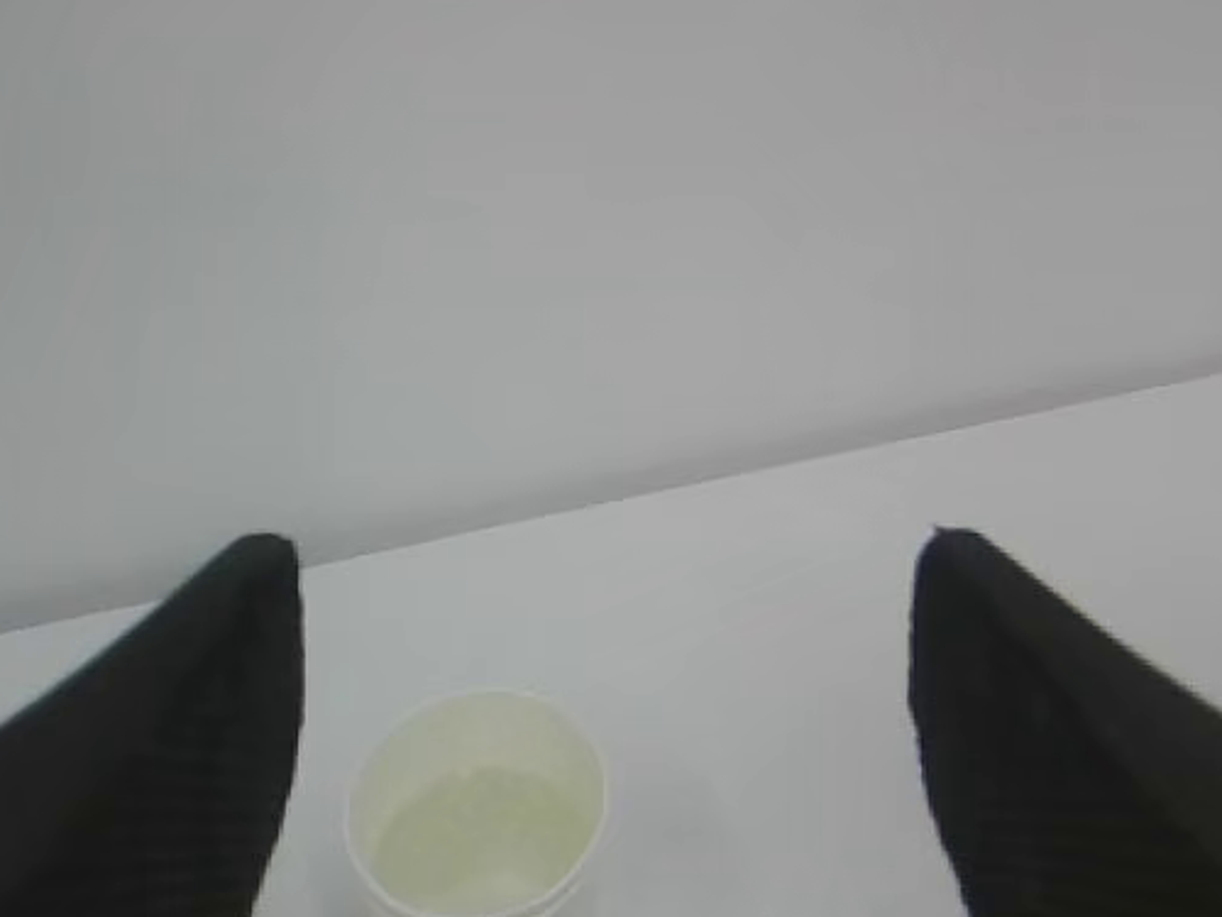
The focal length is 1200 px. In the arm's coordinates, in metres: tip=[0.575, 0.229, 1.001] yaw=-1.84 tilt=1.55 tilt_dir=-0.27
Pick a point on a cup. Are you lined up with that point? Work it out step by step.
Cup: at (480, 817)
Going straight down, the gripper lands: below the picture
Gap right in the picture ≈ -0.036 m
Gap up in the picture ≈ 0.175 m
Picture right, in the arm's axes = (cos(yaw), sin(yaw)) = (cos(-1.84), sin(-1.84)) = (-0.266, -0.964)
Picture up, in the arm's axes = (-sin(yaw), cos(yaw)) = (0.964, -0.266)
Move = gap right × picture right + gap up × picture up = -0.036 × (-0.266, -0.964) + 0.175 × (0.964, -0.266) = (0.178, -0.012) m
Goal = tip + move = (0.575, 0.229) + (0.178, -0.012) = (0.753, 0.217) m
Length of the move = √(0.178² + (-0.012)²) = 0.178 m
Lined up (within 0.02 m)? 0.178 ≥ 0.02, so no
